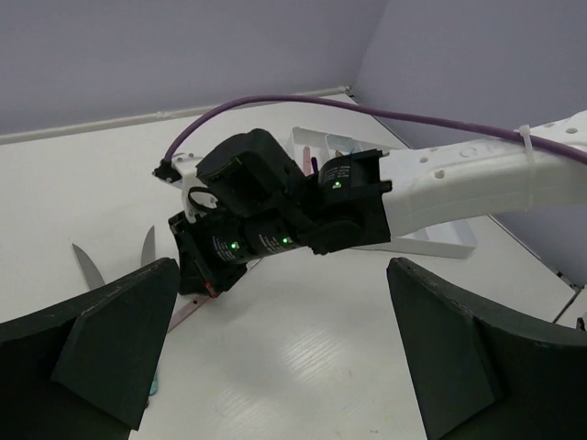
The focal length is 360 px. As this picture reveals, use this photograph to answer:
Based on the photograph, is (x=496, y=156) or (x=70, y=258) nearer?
(x=496, y=156)

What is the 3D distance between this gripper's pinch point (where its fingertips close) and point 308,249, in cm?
42.1

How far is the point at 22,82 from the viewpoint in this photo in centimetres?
52.4

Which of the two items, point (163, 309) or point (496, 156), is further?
point (496, 156)

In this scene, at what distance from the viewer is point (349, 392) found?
1.436ft

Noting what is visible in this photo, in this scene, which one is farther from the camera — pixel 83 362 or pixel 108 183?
pixel 108 183

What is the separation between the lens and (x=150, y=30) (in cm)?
57.5

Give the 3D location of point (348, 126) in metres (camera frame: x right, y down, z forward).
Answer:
(0.125, -0.234, 0.846)

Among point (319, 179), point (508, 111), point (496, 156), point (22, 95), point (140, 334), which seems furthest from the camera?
point (508, 111)

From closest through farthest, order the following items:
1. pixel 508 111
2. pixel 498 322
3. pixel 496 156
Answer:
pixel 498 322 → pixel 496 156 → pixel 508 111

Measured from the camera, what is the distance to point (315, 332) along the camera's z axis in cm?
47.9

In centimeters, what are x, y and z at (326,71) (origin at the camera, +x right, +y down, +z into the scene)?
(7.5, -38.7, 89.7)

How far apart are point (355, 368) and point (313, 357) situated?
0.057m

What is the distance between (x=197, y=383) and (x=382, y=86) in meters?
0.828

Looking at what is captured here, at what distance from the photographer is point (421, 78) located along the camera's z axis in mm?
837

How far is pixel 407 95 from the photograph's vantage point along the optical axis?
88.2 cm

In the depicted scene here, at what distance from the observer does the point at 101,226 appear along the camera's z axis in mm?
489

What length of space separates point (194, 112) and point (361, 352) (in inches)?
21.74

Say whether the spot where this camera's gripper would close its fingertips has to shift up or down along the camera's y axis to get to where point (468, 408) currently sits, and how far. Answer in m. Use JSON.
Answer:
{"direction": "down", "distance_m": 0.025}

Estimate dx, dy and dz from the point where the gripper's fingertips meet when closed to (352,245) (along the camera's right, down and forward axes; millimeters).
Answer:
(55, 1, 162)

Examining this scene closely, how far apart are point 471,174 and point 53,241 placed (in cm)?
48.4

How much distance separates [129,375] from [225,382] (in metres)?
0.325

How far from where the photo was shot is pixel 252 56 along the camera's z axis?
0.731 metres

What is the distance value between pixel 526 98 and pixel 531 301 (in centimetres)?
38.3

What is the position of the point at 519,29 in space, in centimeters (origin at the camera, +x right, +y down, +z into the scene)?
(41.4, -36.2, 65.7)

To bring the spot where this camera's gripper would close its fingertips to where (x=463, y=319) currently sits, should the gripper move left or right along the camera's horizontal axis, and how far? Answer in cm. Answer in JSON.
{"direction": "right", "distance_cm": 4.4}

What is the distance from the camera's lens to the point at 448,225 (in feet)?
2.311
